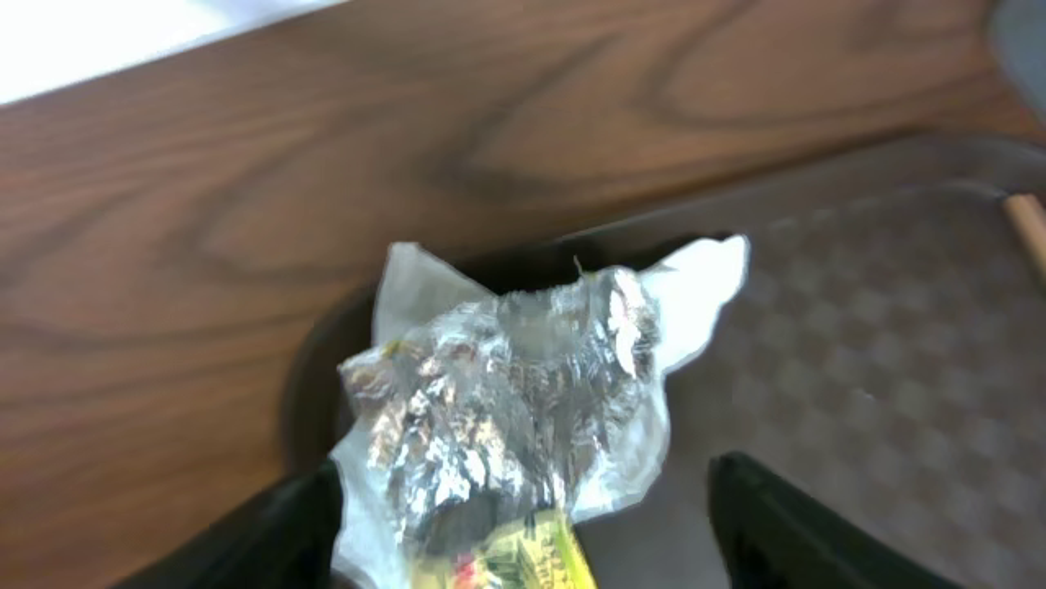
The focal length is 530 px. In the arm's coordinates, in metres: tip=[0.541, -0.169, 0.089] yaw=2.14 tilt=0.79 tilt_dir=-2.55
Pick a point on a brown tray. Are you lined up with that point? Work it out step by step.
Brown tray: pixel (850, 328)
Where the gripper would land if lowered vertically: (528, 482)
Gap right in the image: about 0.116 m
Gap up in the image: about 0.053 m
Image right, in the arm's axes = (cos(yaw), sin(yaw)) = (cos(2.14), sin(2.14)) = (-0.539, 0.842)
Image up, in the arm's axes = (-sin(yaw), cos(yaw)) = (-0.842, -0.539)
Move = gap right * image right + gap up * image up = 0.116 * (-0.539, 0.842) + 0.053 * (-0.842, -0.539) = (-0.107, 0.069) m
Goal = tip + move = (0.541, -0.169) + (-0.107, 0.069) = (0.434, -0.100) m
Length of the move = sqrt((-0.107)^2 + 0.069^2) = 0.127 m
Lined up (within 0.02 m)? 0.127 >= 0.02, so no
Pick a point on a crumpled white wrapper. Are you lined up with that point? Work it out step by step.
Crumpled white wrapper: pixel (507, 395)
Where the gripper would land if lowered vertically: (528, 482)
Gap right in the image: about -0.006 m
Gap up in the image: about 0.024 m
Image right, in the arm's axes = (cos(yaw), sin(yaw)) = (cos(2.14), sin(2.14)) = (-0.539, 0.842)
Image up, in the arm's axes = (-sin(yaw), cos(yaw)) = (-0.842, -0.539)
Move = gap right * image right + gap up * image up = -0.006 * (-0.539, 0.842) + 0.024 * (-0.842, -0.539) = (-0.017, -0.018) m
Goal = tip + move = (0.541, -0.169) + (-0.017, -0.018) = (0.524, -0.187) m
Length of the move = sqrt((-0.017)^2 + (-0.018)^2) = 0.025 m
Lined up (within 0.02 m)? 0.025 >= 0.02, so no
